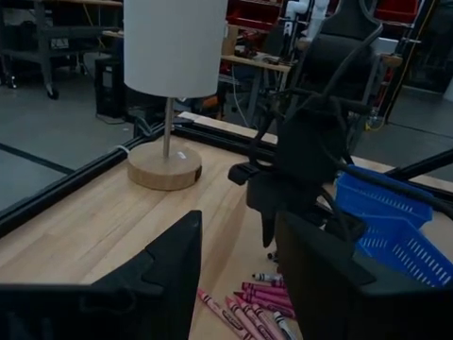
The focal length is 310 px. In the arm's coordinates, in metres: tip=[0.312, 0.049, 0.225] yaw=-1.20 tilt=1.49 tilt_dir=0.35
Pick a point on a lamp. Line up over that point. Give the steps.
Lamp: pixel (172, 27)
Going straight down, the gripper lands: below the image
Error right in the image ≈ -0.078 m
Error up in the image ≈ 0.375 m
Image right, in the arm's axes = (cos(yaw), sin(yaw)) = (cos(-1.20), sin(-1.20)) = (0.362, -0.932)
Image up, in the arm's axes = (-sin(yaw), cos(yaw)) = (0.932, 0.362)
Move = error right × image right + error up × image up = -0.078 × (0.362, -0.932) + 0.375 × (0.932, 0.362) = (0.321, 0.208) m
New position = tip + move = (0.312, 0.049) + (0.321, 0.208) = (0.633, 0.257) m
Length of the move = √(0.321² + 0.208²) = 0.382 m
Already lined up (within 0.02 m)? 0.382 ≥ 0.02, so no
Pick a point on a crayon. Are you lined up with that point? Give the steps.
Crayon: pixel (231, 321)
Going straight down, the gripper lands: below the image
Error right in the image ≈ 0.045 m
Error up in the image ≈ 0.142 m
Image right, in the arm's axes = (cos(yaw), sin(yaw)) = (cos(-1.20), sin(-1.20)) = (0.362, -0.932)
Image up, in the arm's axes = (-sin(yaw), cos(yaw)) = (0.932, 0.362)
Move = error right × image right + error up × image up = 0.045 × (0.362, -0.932) + 0.142 × (0.932, 0.362) = (0.149, 0.009) m
New position = tip + move = (0.312, 0.049) + (0.149, 0.009) = (0.461, 0.058) m
Length of the move = √(0.149² + 0.009²) = 0.149 m
Lined up (within 0.02 m)? 0.149 ≥ 0.02, so no
